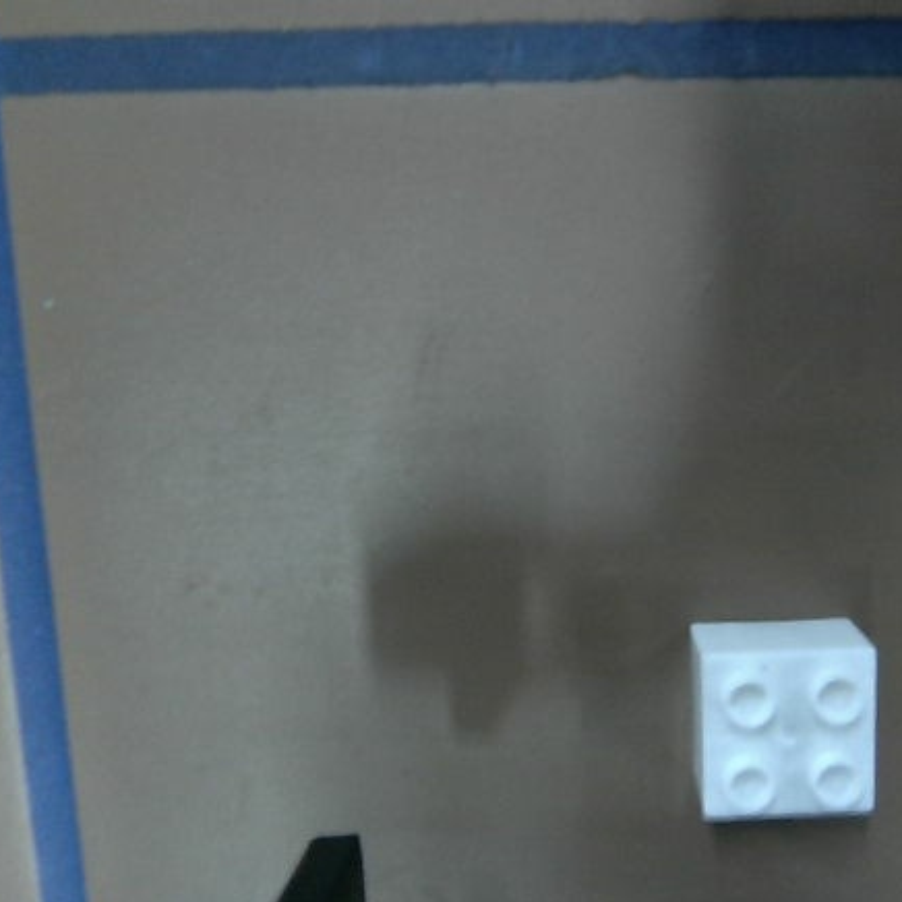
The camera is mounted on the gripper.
Where does the white block sit relative to the end effector, in its frame, along all three axes (metres)?
right by 0.023 m; up by 0.023 m; forward by 0.012 m
